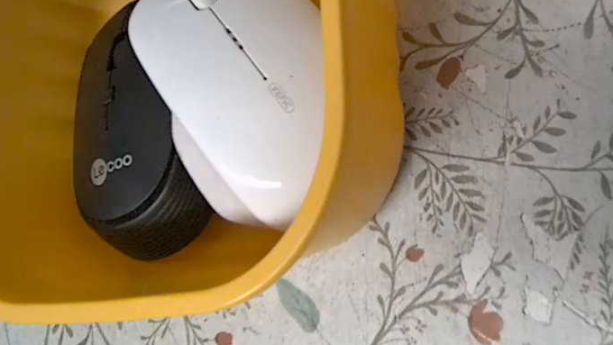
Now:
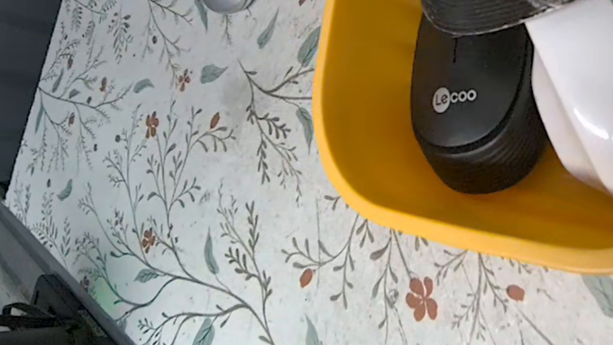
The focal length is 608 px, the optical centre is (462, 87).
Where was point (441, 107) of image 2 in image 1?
[99, 179]
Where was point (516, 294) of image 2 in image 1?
[225, 340]
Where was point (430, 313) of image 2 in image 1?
out of view
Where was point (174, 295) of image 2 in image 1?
out of view
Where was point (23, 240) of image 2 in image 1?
out of view
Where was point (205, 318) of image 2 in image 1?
out of view
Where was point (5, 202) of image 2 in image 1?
out of view
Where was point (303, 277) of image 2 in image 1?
out of view
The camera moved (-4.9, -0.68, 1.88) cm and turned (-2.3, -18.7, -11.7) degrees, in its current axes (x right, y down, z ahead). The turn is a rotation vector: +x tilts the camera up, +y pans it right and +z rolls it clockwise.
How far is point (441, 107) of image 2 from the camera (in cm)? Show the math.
Match in image 1: (99, 179)
Lens distortion: small
Without the rotation = (99, 179) rotated by (2.3, 18.7, 11.7) degrees = (324, 97)
Disparity in x = 324 - 441 = -117 px
Pixels from centre = 324 - 462 = -138 px
Depth = (focal length * move right - pixels from centre * move ahead) / disparity = (608 * (-4.9) - (-138) * 1.88) / (-117) = (-2979.2 - (-259.44)) / (-117) = -2719.76 / (-117) = 23.2 cm
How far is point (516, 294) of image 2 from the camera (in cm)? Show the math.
Match in image 1: (225, 340)
Lens distortion: small, but non-square pixels can throw off triangulation
Depth ≈ 24.2 cm
